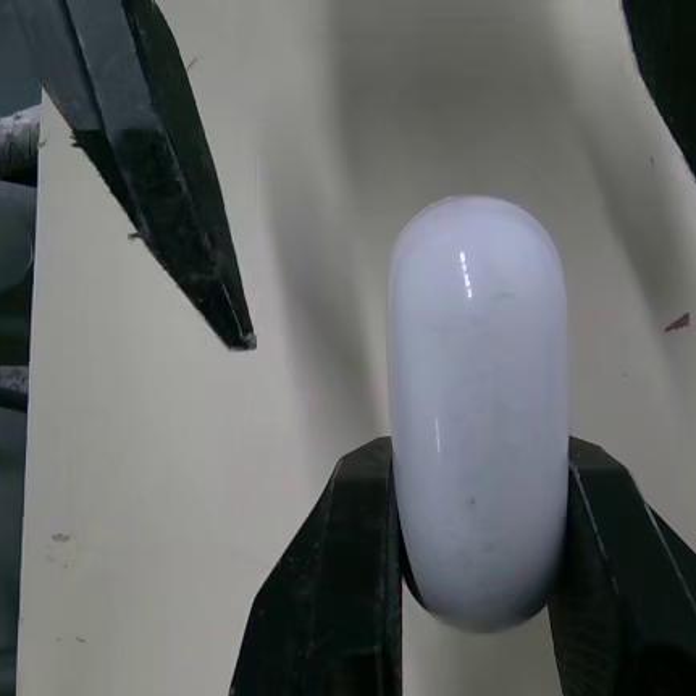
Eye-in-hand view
required jaw opening for the white earbud @ (478, 291) = 2.0 centimetres.
depth to the white earbud @ (478, 291) = 6.8 centimetres.
the white earbud @ (478, 291) length estimate = 5.0 centimetres.
